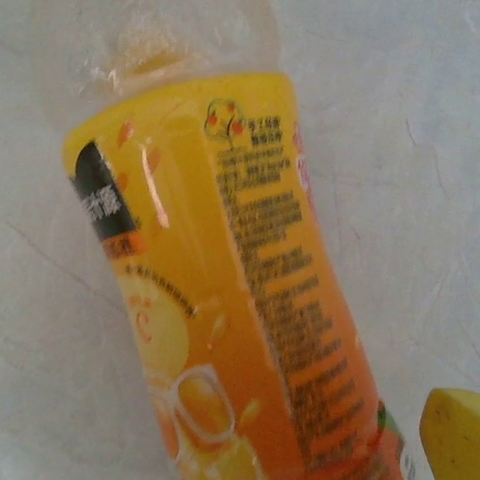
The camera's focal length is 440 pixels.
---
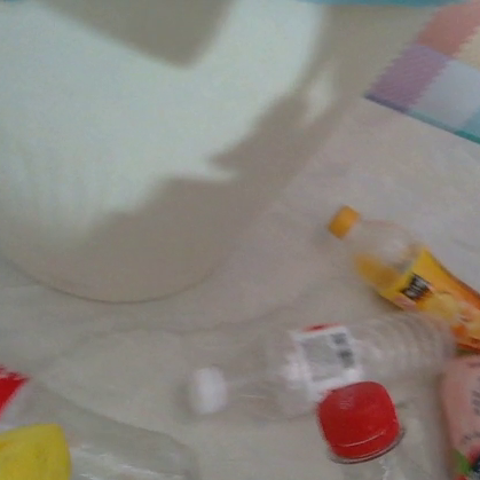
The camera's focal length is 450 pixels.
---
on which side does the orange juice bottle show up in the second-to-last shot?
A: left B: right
A
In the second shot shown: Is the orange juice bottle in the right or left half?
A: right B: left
A
